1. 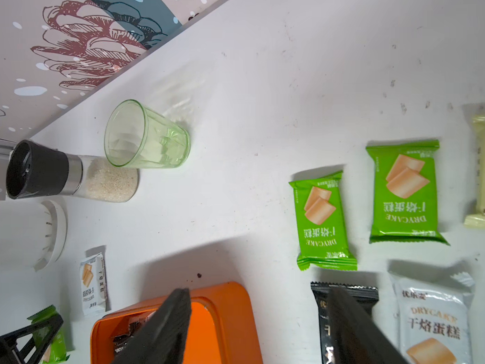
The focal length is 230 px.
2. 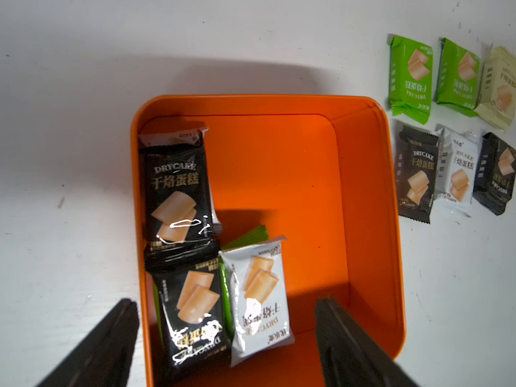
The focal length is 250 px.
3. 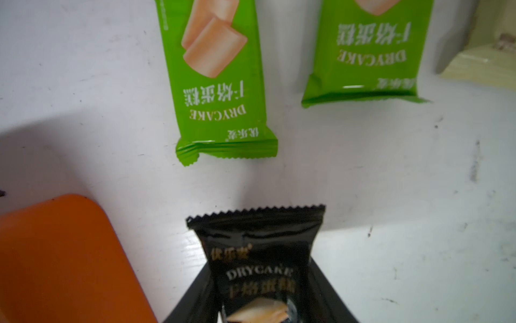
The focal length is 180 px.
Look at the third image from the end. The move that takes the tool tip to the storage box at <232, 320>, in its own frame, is 22 mm to the left, 126 mm down and 70 mm forward.
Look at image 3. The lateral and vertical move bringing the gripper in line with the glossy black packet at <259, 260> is 0 mm to the right and 26 mm up.
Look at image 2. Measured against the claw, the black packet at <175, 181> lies left.
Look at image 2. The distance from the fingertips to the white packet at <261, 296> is 95 mm.
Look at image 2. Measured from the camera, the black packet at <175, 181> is 164 mm away.
